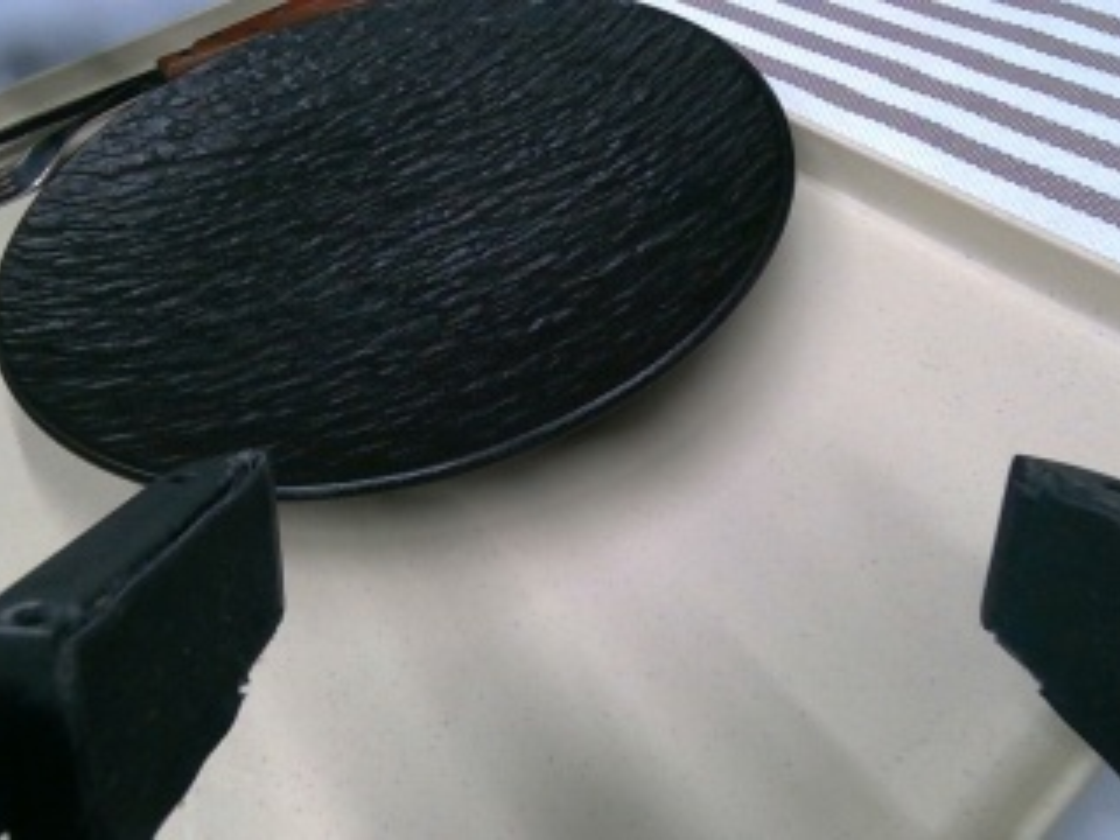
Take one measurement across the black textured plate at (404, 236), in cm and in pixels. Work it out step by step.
Real span: about 20.2 cm
Opposite edges: (1, 370), (781, 119)
Span in pixels = sqrt((781 - 1)^2 + (370 - 119)^2) = 819 px
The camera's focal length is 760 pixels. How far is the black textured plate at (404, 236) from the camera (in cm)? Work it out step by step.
Depth = focal length * real span / span in pixels = 760 * 20.2 / 819 = 18.7 cm
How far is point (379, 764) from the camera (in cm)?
13.3
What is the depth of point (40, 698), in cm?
5.4
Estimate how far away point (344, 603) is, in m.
0.153
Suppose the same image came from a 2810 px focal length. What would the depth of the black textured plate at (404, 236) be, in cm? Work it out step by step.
Depth = focal length * real span / span in pixels = 2810 * 20.2 / 819 = 69.3 cm
